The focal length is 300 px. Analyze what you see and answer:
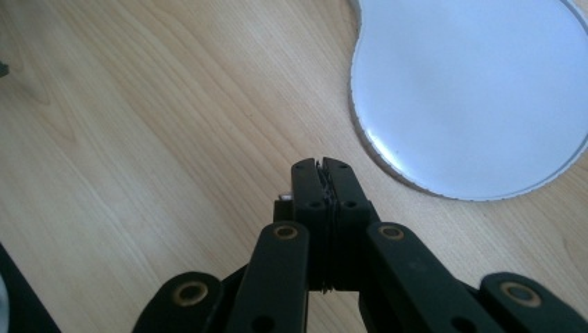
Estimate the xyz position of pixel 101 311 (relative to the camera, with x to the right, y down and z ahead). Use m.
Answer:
(-0.151, 0.114, 0.235)

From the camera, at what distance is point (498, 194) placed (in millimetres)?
203

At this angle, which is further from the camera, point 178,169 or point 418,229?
point 178,169

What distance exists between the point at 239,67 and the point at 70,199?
17.5cm

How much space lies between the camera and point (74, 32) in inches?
10.03

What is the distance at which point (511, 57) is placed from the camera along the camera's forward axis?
0.213 m

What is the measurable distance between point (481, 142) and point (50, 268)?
1.129 feet

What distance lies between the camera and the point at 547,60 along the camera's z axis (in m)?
0.210

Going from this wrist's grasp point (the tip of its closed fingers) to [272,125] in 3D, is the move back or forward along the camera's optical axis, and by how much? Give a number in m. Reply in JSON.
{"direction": "forward", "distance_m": 0.120}

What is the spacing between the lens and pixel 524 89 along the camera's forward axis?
8.26 inches

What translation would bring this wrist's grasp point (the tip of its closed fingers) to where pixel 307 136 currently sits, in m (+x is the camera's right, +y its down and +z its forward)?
(0.002, -0.029, 0.117)

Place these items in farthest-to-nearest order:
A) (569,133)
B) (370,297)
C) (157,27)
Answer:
(157,27) > (569,133) > (370,297)

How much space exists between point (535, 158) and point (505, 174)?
0.076 feet

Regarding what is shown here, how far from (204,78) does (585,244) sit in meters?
0.301

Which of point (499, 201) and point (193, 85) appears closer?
point (499, 201)

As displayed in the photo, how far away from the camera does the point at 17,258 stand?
0.805 feet

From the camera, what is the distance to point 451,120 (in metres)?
0.212

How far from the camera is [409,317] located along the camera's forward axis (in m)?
0.051

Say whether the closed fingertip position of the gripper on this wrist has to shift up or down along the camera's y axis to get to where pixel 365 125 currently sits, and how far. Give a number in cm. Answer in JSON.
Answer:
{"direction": "up", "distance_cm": 3.5}

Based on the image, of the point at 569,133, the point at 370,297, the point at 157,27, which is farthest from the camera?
the point at 157,27

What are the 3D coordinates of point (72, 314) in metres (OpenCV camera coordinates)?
(-0.175, 0.118, 0.237)

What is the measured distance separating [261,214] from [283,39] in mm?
138

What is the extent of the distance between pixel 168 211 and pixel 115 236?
0.158 ft

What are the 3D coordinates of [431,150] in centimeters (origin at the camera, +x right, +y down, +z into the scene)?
(9.7, -1.1, 21.0)

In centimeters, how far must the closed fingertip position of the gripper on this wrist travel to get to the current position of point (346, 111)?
12.9

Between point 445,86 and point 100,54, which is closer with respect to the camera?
point 445,86

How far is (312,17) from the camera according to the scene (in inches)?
9.31
